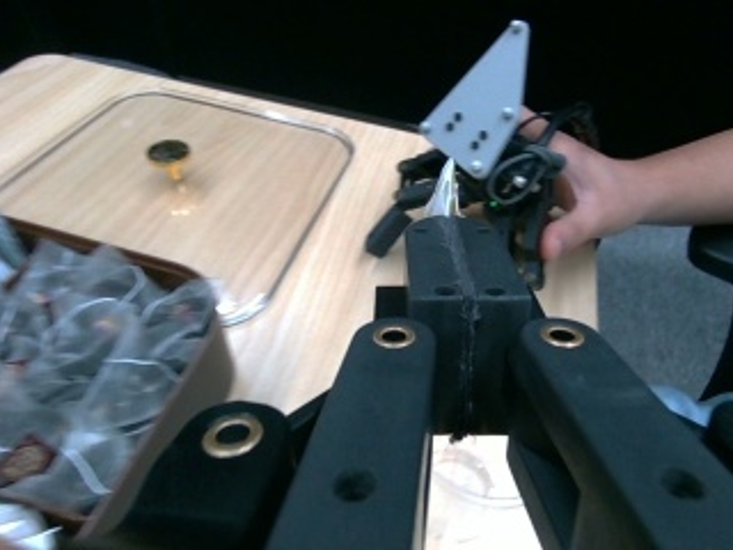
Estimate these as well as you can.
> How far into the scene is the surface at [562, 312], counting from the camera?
35 cm
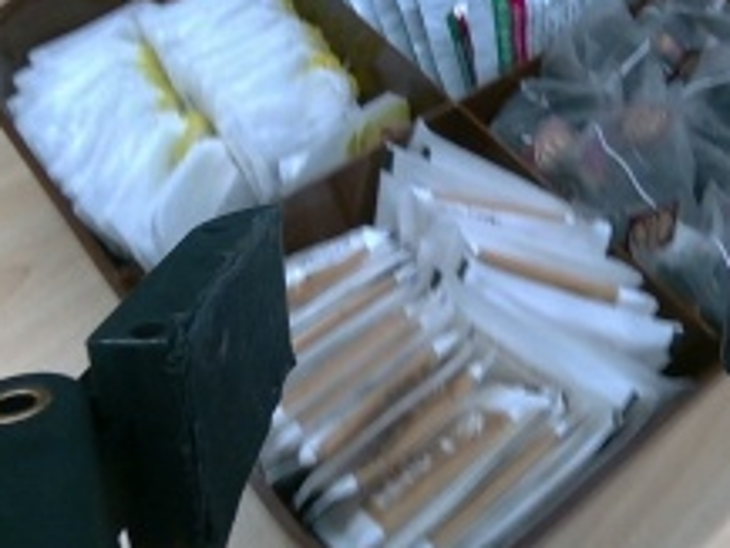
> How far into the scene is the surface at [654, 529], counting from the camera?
22 cm
